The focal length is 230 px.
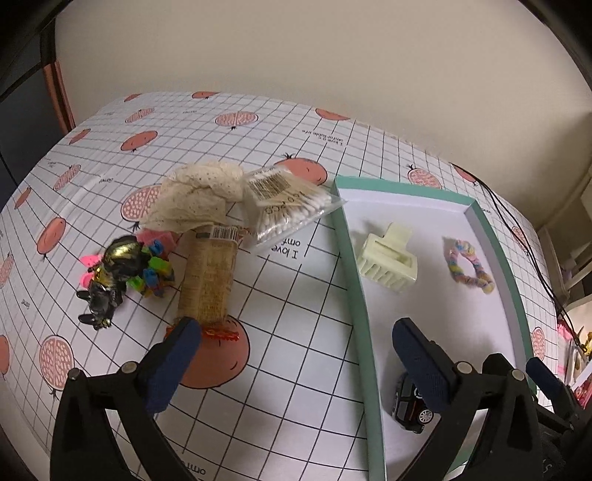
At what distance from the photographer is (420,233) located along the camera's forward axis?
0.764 ft

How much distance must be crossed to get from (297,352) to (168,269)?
0.116 meters

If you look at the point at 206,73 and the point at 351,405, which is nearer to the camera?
the point at 351,405

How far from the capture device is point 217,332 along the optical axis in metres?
0.148

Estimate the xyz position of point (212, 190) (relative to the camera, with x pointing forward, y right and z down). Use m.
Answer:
(0.188, -0.073, -0.057)

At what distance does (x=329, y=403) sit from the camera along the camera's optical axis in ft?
0.463

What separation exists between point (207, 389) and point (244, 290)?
0.086 metres

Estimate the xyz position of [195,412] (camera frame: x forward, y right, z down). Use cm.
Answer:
(12.5, -7.2, 11.5)

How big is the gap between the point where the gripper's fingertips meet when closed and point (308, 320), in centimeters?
4.8

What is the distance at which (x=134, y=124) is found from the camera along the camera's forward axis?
319 mm

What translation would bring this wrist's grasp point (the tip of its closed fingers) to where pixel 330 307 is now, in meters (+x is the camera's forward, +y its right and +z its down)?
(0.051, 0.029, 0.009)

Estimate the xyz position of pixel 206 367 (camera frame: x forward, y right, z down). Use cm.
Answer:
(14.5, -6.5, 8.3)

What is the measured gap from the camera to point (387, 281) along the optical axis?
0.601ft

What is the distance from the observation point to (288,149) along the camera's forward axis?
0.289 metres

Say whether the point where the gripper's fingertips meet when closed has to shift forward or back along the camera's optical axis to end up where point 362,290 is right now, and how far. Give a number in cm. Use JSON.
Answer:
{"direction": "forward", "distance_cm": 2.7}

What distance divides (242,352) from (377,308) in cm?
11.6

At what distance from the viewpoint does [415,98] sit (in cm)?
32.7

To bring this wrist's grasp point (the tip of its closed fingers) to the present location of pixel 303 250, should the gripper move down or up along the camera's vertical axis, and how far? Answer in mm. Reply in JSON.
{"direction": "up", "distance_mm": 38}

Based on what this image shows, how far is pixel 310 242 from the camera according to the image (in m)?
0.213

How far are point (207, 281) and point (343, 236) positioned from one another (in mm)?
118

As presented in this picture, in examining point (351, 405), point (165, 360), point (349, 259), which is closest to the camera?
point (165, 360)

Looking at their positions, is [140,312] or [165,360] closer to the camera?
[165,360]

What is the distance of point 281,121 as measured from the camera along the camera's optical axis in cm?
33.3

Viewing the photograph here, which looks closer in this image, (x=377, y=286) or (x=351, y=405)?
(x=351, y=405)

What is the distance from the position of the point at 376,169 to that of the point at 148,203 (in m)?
0.299

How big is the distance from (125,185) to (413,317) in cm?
36.3

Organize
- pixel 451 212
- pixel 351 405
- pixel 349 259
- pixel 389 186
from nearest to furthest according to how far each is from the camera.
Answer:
pixel 351 405
pixel 349 259
pixel 389 186
pixel 451 212
